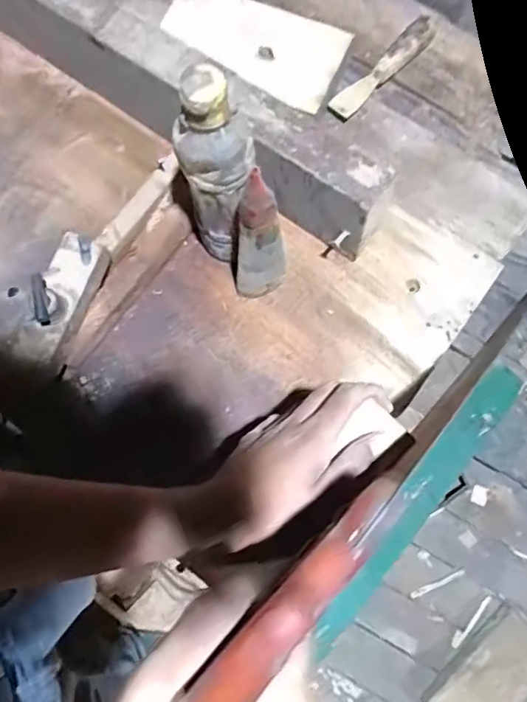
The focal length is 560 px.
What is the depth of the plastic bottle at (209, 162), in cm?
44.1
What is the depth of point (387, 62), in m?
0.57
